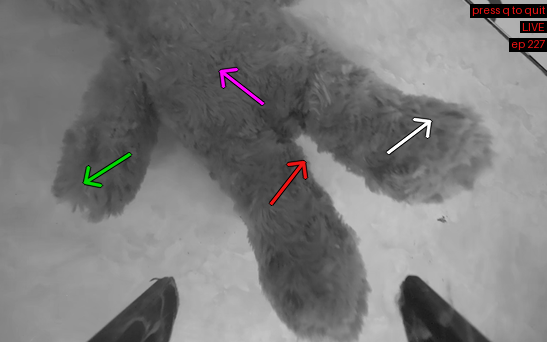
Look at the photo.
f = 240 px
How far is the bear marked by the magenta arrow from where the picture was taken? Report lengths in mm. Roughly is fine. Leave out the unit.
124
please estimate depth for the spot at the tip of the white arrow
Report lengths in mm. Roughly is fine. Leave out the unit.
119
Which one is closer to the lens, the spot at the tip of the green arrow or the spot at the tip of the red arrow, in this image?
spot at the tip of the green arrow
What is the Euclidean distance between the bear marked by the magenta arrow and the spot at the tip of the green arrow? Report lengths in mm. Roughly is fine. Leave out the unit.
78
